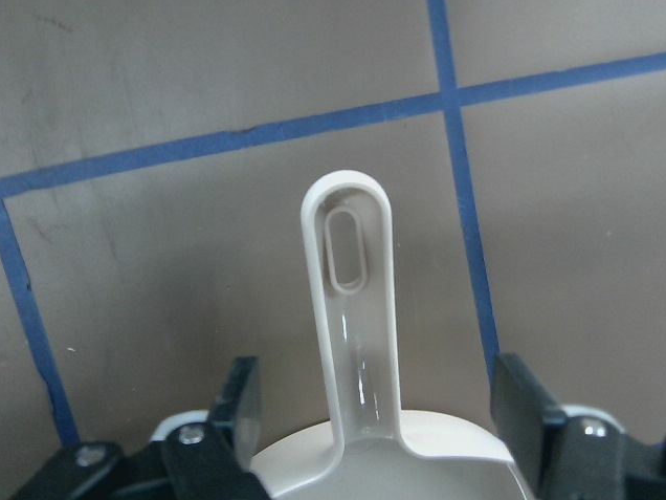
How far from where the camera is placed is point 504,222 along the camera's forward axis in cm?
27.4

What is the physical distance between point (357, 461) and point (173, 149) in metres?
0.199

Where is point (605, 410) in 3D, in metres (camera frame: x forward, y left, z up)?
(0.296, -0.167, -0.098)

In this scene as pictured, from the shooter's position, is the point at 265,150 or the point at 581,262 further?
the point at 581,262

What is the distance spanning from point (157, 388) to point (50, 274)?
8.0cm

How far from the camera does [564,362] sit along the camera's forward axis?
289 mm

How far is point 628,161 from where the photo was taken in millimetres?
278

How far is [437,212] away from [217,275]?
0.124m

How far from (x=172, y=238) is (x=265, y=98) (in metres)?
0.087

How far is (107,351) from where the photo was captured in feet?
0.850

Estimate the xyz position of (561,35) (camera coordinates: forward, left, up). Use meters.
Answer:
(0.264, -0.125, 0.117)

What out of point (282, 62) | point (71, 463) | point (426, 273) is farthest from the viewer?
point (426, 273)

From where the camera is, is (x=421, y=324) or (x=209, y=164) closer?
(x=209, y=164)

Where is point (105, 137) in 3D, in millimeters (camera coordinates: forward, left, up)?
(246, 114, 56)

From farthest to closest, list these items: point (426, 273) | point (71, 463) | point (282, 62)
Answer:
point (426, 273), point (282, 62), point (71, 463)

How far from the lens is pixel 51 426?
0.261 m

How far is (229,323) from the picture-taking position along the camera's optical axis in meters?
0.264

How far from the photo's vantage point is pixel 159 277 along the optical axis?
25.7cm

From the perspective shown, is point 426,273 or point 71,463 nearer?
point 71,463

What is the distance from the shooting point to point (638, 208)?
28.2cm

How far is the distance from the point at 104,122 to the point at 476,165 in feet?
0.640

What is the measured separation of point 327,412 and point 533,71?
0.220 m

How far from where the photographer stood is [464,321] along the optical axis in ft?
0.914
